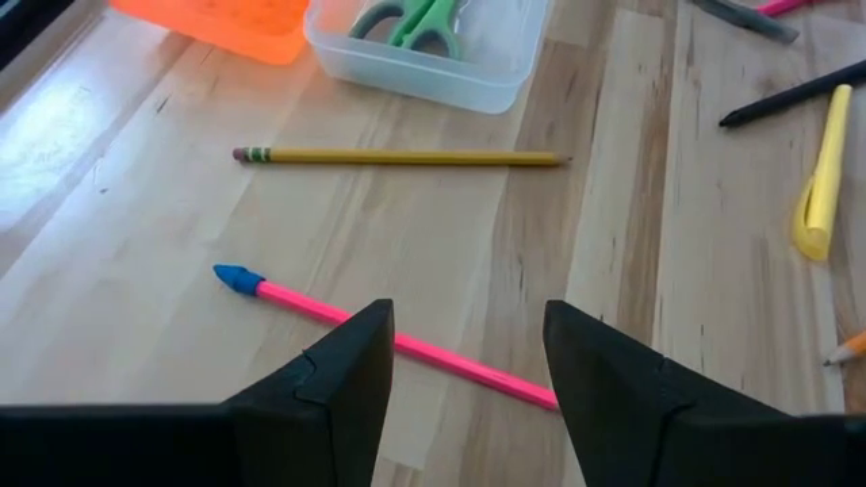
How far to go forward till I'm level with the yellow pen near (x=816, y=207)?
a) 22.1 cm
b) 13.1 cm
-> b)
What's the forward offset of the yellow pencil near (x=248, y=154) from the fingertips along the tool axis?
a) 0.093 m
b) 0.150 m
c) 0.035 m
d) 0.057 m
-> b)
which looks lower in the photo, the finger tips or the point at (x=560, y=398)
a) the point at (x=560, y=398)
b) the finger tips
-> a)
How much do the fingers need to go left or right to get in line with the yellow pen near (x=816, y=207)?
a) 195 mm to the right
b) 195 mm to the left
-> a)
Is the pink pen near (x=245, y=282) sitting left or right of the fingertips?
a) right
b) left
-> b)
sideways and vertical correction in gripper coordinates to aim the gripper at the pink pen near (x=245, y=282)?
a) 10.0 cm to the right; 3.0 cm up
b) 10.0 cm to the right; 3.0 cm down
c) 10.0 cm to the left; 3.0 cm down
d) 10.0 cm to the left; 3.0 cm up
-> c)
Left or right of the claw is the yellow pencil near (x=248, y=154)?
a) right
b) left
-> b)
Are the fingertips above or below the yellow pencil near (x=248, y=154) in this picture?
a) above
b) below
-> b)
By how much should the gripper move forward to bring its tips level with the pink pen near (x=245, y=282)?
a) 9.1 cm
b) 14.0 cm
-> a)
